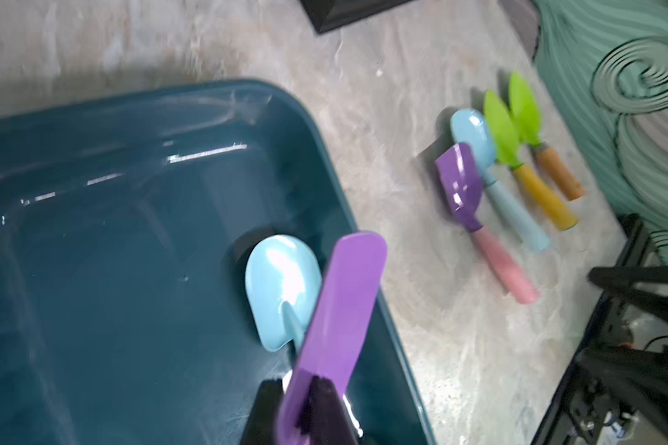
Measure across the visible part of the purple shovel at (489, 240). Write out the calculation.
Physical size ~ 19.1 cm
Edges: (447, 150), (517, 301)
Apparent size = sqrt((517 - 447)**2 + (301 - 150)**2) = 166 px
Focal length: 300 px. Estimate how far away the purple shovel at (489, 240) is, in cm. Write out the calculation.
Distance = focal length * physical size / apparent size = 300 * 19.1 / 166 = 34.5 cm
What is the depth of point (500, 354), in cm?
36.0
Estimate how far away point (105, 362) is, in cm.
21.0
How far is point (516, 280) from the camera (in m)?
0.36
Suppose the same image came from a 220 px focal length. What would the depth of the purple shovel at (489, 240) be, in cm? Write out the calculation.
Distance = focal length * physical size / apparent size = 220 * 19.1 / 166 = 25.3 cm
